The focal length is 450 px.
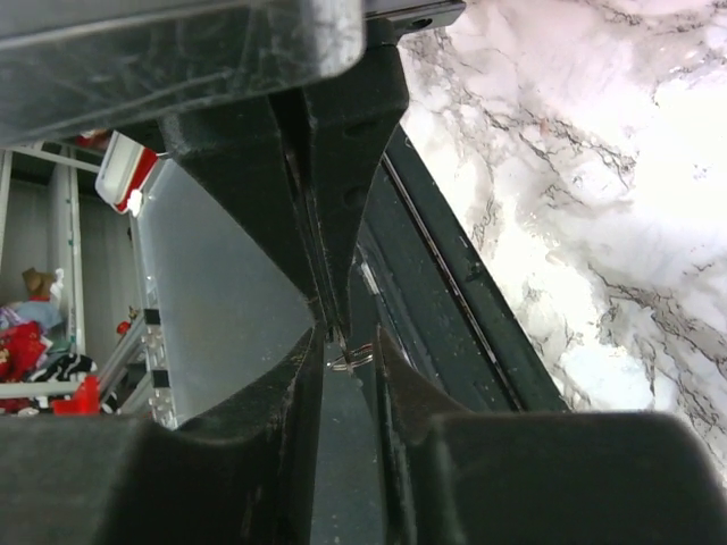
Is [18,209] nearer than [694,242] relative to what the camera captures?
No

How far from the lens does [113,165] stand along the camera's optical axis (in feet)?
6.432

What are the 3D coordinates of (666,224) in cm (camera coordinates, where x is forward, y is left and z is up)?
(25.8, -17.5, 3.0)

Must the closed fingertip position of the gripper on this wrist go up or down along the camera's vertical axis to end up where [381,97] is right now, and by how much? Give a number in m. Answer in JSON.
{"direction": "up", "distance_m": 0.056}

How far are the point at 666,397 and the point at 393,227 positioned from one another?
245 mm

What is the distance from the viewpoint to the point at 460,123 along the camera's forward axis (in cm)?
37.1

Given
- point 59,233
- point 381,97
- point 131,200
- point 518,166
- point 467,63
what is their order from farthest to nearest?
1. point 59,233
2. point 131,200
3. point 467,63
4. point 518,166
5. point 381,97

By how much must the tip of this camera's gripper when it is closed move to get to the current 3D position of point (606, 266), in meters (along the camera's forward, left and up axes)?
(0.129, -0.157, 0.025)

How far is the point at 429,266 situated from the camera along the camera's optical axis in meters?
0.377

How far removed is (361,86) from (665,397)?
0.255m

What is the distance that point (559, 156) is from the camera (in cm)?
30.8

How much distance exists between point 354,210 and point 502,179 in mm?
238

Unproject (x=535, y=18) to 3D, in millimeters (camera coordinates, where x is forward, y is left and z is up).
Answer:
(333, -128, 194)

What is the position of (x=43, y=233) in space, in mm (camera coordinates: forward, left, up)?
(2417, 1771, 229)

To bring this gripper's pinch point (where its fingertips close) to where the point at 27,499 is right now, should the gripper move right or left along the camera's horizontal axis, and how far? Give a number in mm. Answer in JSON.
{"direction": "left", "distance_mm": 17}

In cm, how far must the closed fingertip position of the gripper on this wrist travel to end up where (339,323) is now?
2.6

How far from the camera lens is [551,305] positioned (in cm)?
29.9

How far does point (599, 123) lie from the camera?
0.956 ft

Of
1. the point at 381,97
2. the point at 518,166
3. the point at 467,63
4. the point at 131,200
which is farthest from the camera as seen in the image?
the point at 131,200

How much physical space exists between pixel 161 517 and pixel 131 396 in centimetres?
82.7

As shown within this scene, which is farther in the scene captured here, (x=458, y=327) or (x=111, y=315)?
(x=111, y=315)

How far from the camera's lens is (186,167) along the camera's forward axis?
8.9 cm

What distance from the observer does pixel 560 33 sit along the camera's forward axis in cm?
31.7

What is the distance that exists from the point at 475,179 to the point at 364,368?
0.632 feet

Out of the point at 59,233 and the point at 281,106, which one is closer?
the point at 281,106

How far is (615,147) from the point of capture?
0.928 feet
